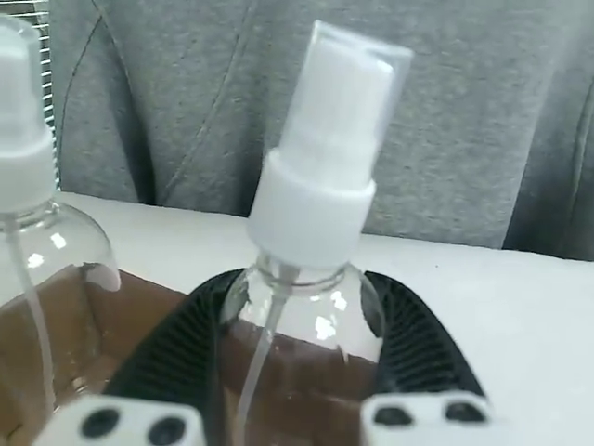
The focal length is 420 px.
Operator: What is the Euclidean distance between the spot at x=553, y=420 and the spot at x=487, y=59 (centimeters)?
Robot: Around 21.3 cm.
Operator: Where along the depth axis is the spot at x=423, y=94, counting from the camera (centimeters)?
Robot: Around 28.6 cm.
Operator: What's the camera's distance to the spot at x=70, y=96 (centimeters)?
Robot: 35.6 cm, roughly.
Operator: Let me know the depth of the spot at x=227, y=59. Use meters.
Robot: Approximately 0.309 m.
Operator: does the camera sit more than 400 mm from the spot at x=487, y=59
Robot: No.
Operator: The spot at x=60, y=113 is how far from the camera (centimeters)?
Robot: Depth: 36.1 cm.
